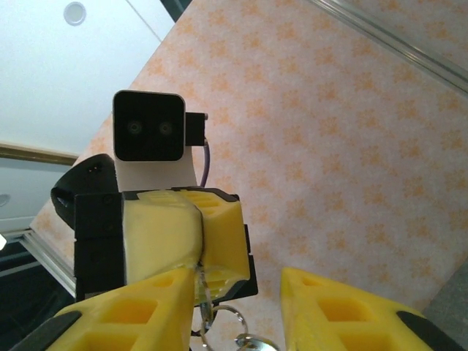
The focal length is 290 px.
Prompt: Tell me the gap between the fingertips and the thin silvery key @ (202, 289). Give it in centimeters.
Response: 1.6 cm

